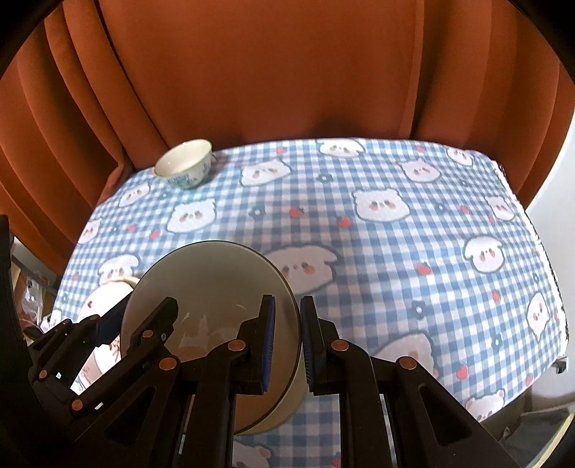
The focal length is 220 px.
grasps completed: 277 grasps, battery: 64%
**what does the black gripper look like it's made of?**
it looks like black plastic or painted metal, with screws in it.

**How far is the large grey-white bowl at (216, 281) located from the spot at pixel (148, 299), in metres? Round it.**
Best guess: 0.05 metres.

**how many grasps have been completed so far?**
277 grasps

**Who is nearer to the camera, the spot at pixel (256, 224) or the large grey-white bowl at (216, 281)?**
The large grey-white bowl at (216, 281) is nearer the lens.

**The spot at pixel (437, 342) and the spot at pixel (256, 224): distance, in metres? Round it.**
Around 0.32 metres, point to point.

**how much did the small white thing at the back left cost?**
can't tell from the photo

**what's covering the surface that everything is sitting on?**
it's a pale cloth printed with little flowers and white animal-like shapes.

